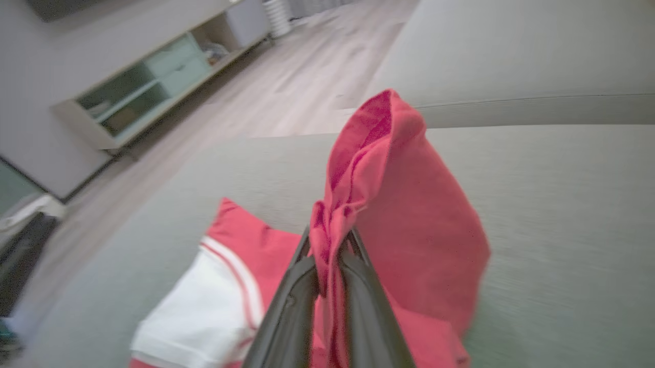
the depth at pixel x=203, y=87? 2.51 m or so.
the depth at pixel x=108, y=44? 1.69 m or so.
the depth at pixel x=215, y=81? 2.50 m or so.
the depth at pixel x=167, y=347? 0.22 m or so.
